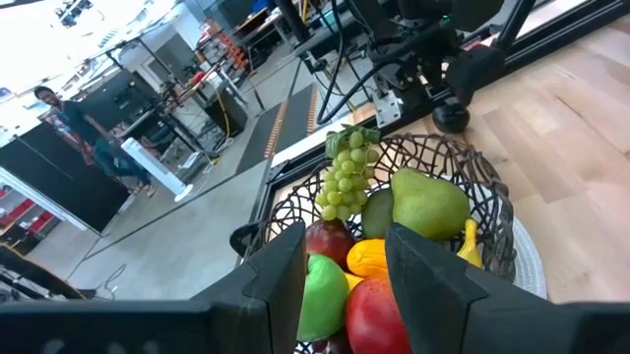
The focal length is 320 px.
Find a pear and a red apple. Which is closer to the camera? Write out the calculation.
Pear: at (431, 207), depth ≈ 32.0 cm
Red apple: at (329, 237), depth ≈ 39.0 cm
Comparison: 32.0 < 39.0
Answer: pear
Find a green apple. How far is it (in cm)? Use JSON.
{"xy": [327, 283], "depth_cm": 29.0}
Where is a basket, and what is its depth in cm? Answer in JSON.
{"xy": [458, 156], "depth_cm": 36.3}
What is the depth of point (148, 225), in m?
3.865
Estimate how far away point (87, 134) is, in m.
3.745
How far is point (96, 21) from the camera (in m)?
4.249
